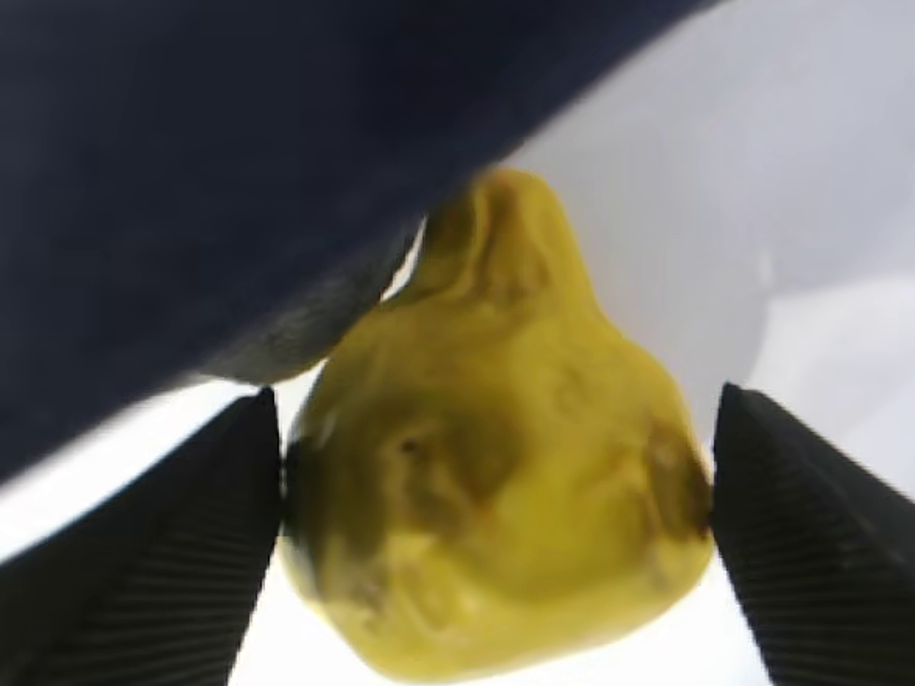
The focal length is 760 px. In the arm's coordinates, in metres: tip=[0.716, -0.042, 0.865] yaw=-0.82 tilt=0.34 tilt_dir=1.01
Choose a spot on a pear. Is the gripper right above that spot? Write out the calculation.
Pear: pixel (499, 530)
Going straight down, the gripper lands at: (494, 443)
Gap right in the image ≈ 0.002 m
Gap up in the image ≈ -0.007 m
Image right, in the arm's axes = (cos(yaw), sin(yaw)) = (cos(-0.82), sin(-0.82)) = (0.682, -0.731)
Image up, in the arm's axes = (-sin(yaw), cos(yaw)) = (0.731, 0.682)
Move = gap right × image right + gap up × image up = 0.002 × (0.682, -0.731) + (-0.007) × (0.731, 0.682) = (-0.004, -0.006) m
Goal = tip + move = (0.716, -0.042) + (-0.004, -0.006) = (0.712, -0.048) m
Length of the move = √((-0.004)² + (-0.006)²) = 0.007 m
Lined up (within 0.02 m)? 0.007 < 0.02, so yes
